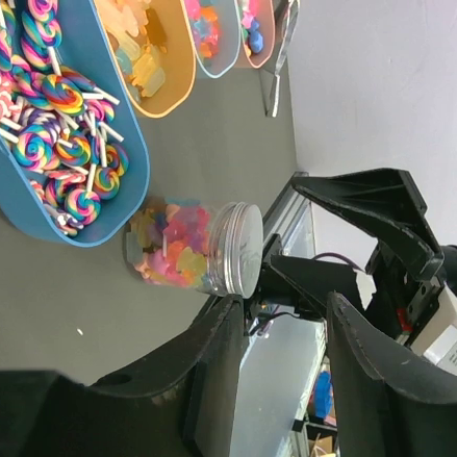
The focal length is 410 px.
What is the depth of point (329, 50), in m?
0.707
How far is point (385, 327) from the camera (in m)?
0.304
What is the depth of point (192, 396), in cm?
7.1
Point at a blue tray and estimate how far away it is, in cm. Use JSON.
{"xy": [84, 51], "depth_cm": 26.4}
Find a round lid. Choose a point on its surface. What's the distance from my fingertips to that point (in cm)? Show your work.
Where the fingertips would meet: pixel (283, 303), depth ≈ 14.9 cm
Round lid: pixel (245, 242), depth ≈ 34.6 cm
Ahead = object depth - fingertip depth = 34.6 - 14.9 = 19.7 cm
Right of the fingertips ≈ -3.1 cm
Down from the fingertips ≈ -2.6 cm
Straight-line distance = √(ahead² + right² + down²) = √(19.7² + (-3.1)² + (-2.6)²) = 20.1 cm
